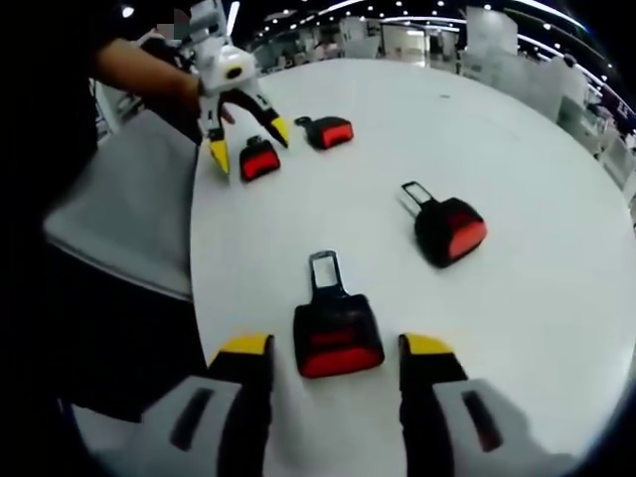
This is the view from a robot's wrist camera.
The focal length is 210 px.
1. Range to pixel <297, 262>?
about 17.1 cm
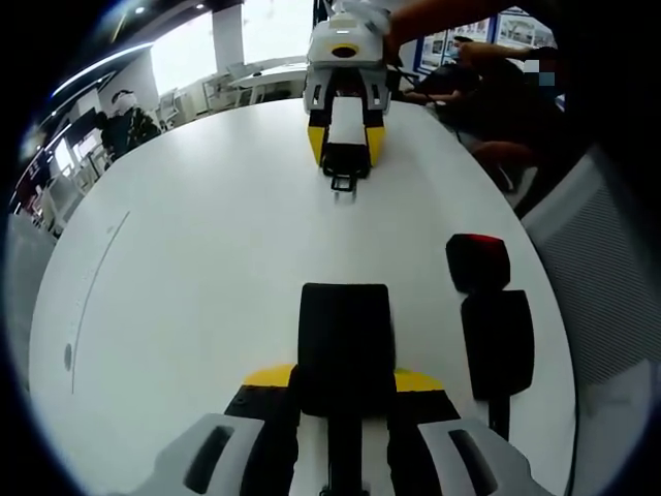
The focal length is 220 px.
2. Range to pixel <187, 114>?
about 248.5 cm
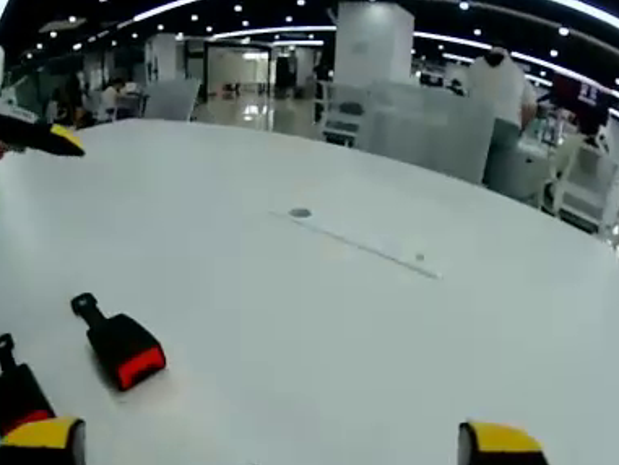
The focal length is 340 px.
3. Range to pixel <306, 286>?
about 39.5 cm
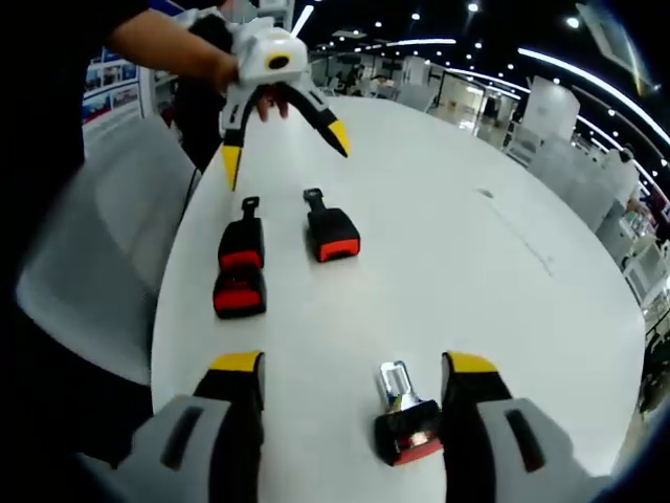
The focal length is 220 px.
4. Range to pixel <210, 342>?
about 17.1 cm
